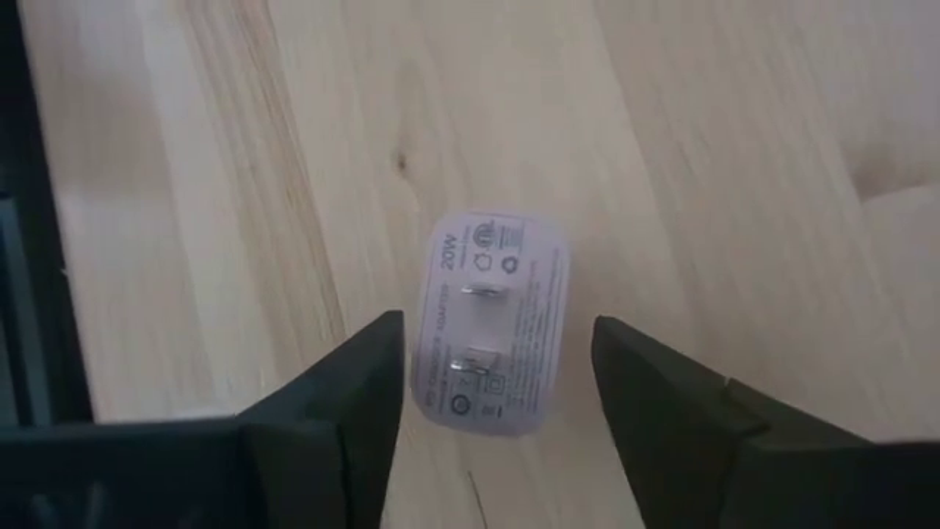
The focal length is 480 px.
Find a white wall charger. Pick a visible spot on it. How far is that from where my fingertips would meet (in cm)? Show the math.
Where the fingertips would meet: at (514, 345), depth: about 10.9 cm
White wall charger: at (491, 346), depth: about 8.5 cm
Forward = object depth - fingertip depth = 8.5 - 10.9 = -2.4 cm
Right of the fingertips: about -0.6 cm
Down from the fingertips: about -0.4 cm
Straight-line distance = sqrt(forward^2 + right^2 + down^2) = sqrt((-2.4)^2 + (-0.6)^2 + (-0.4)^2) = 2.5 cm
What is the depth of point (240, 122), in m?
0.16
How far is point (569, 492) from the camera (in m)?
0.13
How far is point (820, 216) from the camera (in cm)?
12.2
